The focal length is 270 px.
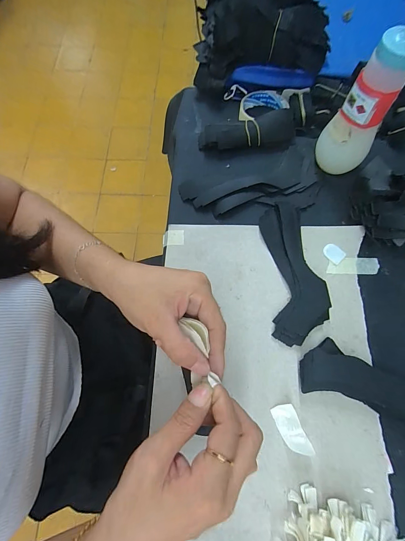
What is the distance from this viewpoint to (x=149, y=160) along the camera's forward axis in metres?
1.362

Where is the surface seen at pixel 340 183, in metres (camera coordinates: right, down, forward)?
(0.212, -0.133, 0.408)

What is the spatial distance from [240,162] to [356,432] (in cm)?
39.7

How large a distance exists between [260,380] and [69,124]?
1.707 metres

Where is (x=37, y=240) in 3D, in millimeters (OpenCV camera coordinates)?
(-150, -27, 255)

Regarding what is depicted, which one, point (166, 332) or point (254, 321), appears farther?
point (254, 321)

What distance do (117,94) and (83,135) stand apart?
0.290m

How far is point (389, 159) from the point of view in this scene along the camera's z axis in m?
0.413

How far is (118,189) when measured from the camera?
51.21 inches

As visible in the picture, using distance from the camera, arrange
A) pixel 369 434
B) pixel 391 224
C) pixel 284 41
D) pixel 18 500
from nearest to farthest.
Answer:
pixel 18 500 → pixel 369 434 → pixel 391 224 → pixel 284 41

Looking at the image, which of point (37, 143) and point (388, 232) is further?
point (37, 143)

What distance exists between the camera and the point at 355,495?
292mm

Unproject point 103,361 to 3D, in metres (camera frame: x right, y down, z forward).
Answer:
(-0.142, 0.130, 0.400)

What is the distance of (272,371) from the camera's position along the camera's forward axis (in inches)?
13.34

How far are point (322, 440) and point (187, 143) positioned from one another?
460 mm

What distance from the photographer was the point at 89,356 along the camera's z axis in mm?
392

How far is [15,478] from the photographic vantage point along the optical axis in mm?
200

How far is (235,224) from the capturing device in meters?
0.398

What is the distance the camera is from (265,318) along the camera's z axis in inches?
14.02

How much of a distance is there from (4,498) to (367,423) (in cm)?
34.9

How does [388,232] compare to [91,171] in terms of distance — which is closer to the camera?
[388,232]

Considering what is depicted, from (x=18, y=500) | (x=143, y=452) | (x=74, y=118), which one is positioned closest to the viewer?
(x=143, y=452)

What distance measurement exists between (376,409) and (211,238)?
0.971 ft
